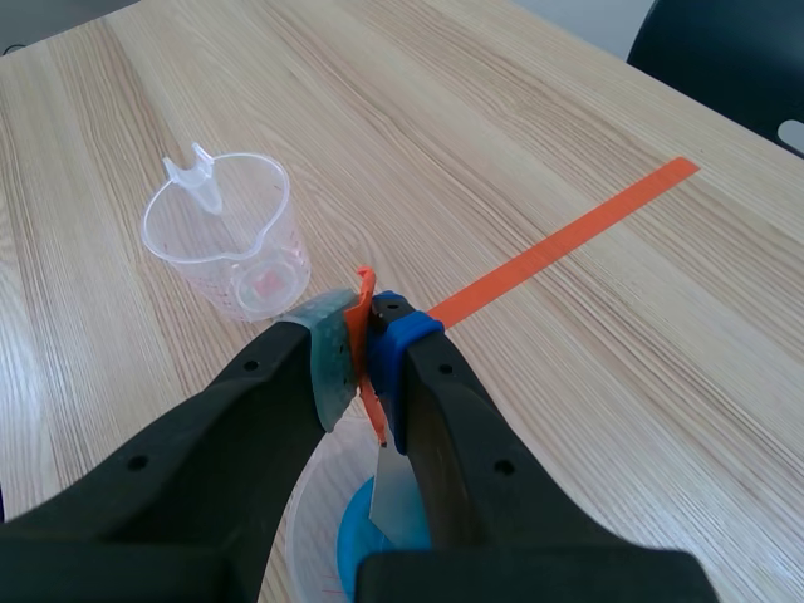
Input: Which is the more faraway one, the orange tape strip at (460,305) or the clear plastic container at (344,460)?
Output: the orange tape strip
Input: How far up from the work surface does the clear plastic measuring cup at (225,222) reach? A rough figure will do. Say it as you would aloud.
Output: nine centimetres
